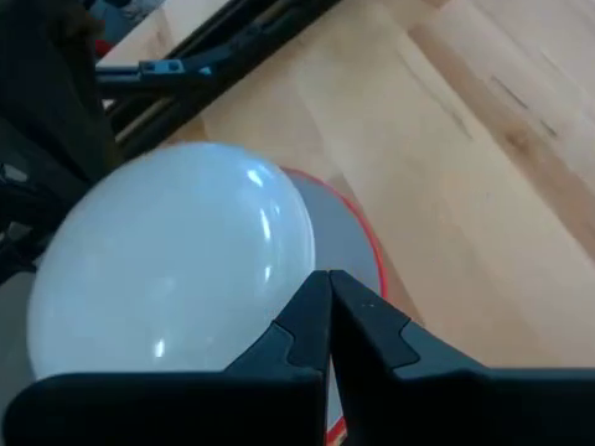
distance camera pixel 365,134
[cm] 29.4 cm
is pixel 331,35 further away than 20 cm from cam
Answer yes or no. Yes
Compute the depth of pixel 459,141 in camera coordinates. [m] 0.258 m
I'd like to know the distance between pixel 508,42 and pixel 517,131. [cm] 6.6 cm
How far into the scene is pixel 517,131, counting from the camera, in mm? 242 mm
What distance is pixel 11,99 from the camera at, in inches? 5.3 in
